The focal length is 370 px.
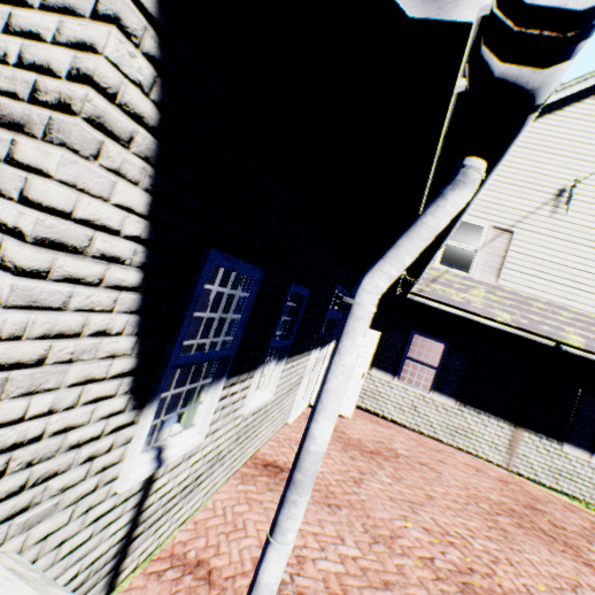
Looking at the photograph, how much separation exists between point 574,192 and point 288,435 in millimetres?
9772

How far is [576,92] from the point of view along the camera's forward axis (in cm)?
951

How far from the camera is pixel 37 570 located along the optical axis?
165 centimetres

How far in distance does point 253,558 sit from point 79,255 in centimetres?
342

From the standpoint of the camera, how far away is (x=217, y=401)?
10.9 ft

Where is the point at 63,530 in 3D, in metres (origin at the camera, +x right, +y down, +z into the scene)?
(-1.22, 1.21, 2.01)

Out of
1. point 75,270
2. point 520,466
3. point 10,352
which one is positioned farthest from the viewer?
point 520,466

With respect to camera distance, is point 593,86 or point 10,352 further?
point 593,86

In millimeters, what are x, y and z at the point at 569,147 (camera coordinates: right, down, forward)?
(7502, -4145, 9779)

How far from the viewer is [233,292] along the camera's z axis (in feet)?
10.9

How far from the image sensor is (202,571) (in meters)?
3.30

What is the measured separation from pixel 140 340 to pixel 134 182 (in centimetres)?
88

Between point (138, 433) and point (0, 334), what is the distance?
125 centimetres

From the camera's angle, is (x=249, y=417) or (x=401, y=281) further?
(x=401, y=281)

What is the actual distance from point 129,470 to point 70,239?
1570mm

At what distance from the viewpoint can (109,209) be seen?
152 centimetres

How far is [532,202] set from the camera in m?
9.92

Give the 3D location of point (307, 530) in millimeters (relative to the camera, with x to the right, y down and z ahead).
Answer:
(119, 2633, 4343)

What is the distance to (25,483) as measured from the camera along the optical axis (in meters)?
1.65

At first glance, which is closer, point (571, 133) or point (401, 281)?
point (401, 281)

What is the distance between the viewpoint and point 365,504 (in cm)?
537

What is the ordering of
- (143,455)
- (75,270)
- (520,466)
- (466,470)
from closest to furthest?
1. (75,270)
2. (143,455)
3. (466,470)
4. (520,466)

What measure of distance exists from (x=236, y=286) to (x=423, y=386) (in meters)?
12.5
